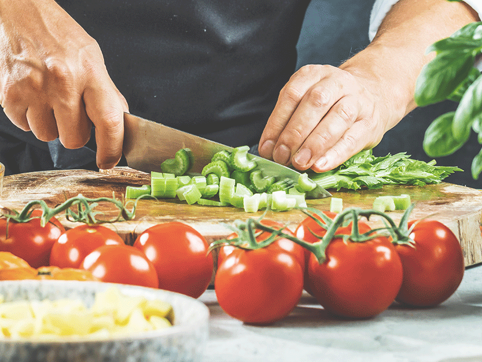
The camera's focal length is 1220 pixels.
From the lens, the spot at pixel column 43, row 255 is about 0.91 m away.
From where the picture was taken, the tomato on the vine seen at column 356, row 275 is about 0.80 m away.
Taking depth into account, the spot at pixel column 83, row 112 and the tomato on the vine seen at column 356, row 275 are 0.63 m apart.
